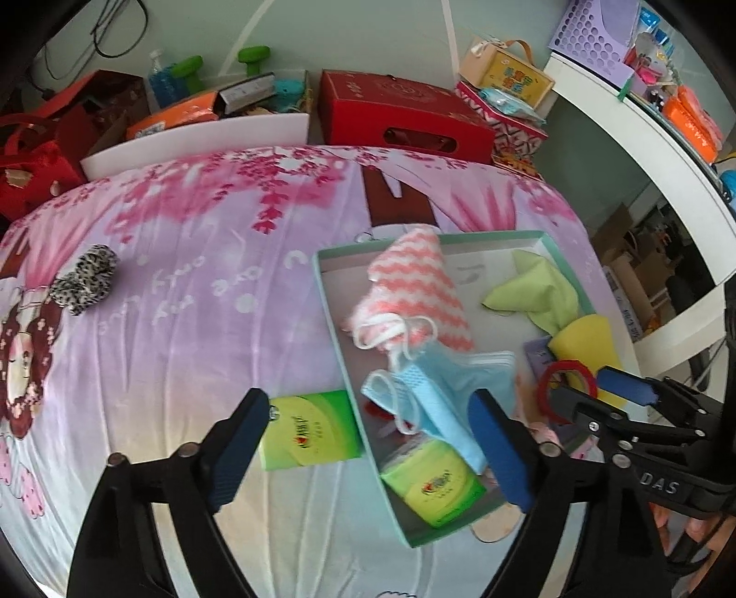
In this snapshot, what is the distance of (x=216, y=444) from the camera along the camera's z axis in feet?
0.231

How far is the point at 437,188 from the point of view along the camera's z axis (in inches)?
13.18

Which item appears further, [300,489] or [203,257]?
[203,257]

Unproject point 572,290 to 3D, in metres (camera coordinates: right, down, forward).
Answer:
(0.205, -0.026, 0.228)

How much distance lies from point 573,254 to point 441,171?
0.241m

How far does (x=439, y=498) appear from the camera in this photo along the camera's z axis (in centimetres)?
14.9

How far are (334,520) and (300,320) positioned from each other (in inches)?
6.07

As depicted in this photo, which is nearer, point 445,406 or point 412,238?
point 445,406

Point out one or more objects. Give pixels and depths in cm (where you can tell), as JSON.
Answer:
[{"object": "small spotted fabric ring", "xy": [85, 278]}, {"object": "flat packet", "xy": [313, 430], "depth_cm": 16.4}, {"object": "bed", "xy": [184, 322], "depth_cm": 19.8}]

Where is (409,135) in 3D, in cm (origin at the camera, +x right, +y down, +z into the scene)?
(7.5, -31.9, 42.3)

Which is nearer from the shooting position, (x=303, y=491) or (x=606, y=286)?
(x=303, y=491)

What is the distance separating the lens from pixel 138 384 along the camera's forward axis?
16.6cm

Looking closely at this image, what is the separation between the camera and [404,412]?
0.496 ft

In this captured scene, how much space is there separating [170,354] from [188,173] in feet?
0.809

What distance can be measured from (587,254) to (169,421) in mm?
581

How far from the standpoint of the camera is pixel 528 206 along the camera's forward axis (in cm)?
36.8

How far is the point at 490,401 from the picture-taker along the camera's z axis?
0.321 ft

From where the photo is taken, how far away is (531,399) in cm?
21.4
